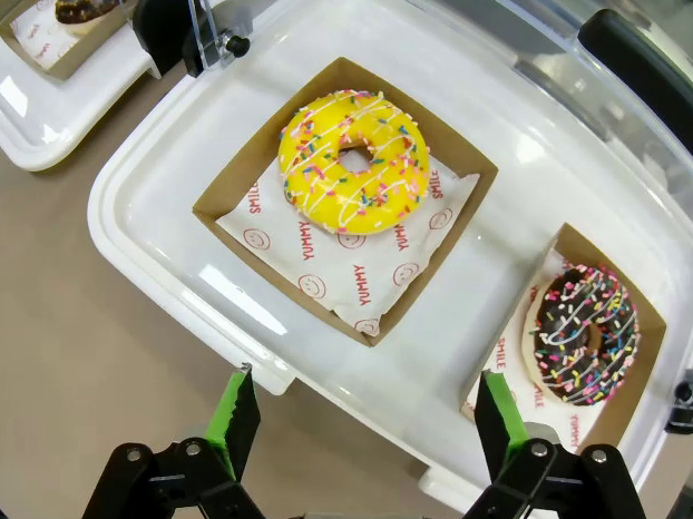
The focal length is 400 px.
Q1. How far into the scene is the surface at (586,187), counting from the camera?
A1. 0.285 m

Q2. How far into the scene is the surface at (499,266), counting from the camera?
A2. 0.264 m

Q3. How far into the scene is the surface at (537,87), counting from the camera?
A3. 0.283 m

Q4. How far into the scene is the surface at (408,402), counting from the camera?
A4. 0.237 m

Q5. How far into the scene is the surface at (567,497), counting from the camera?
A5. 0.081 m

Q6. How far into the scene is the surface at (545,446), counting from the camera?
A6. 0.088 m

